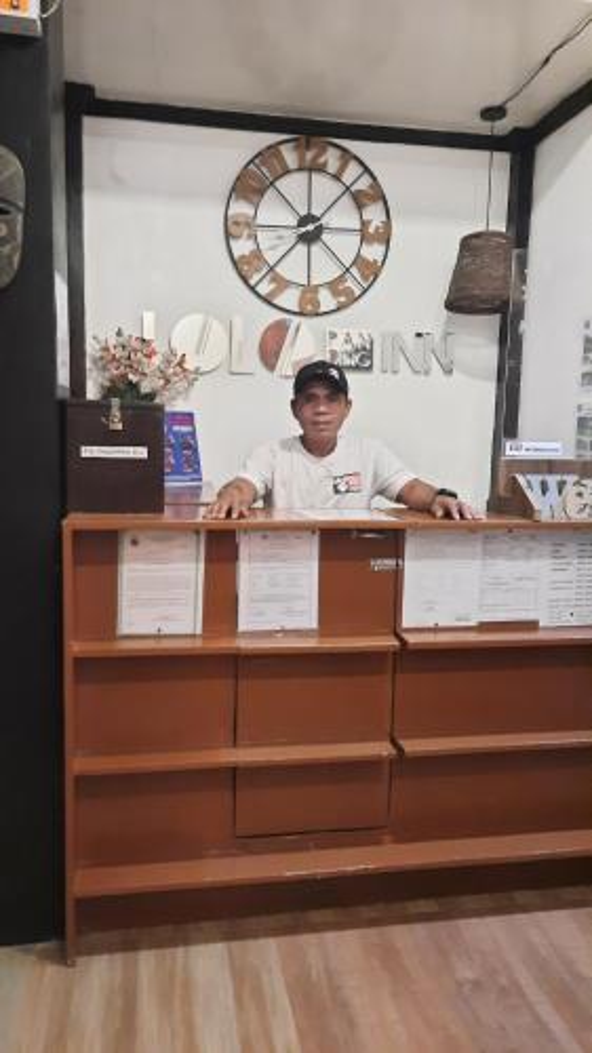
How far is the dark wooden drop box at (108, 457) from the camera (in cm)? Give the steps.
Opposite edges: (116, 400), (116, 513)
Real size ≈ 27.5 cm
Size in the image = 513 - 400 = 113 px
Focal length ≈ 740 px
Distance from the camera = focal length × real size / size in the image = 740 × 27.5 / 113 = 180.1 cm
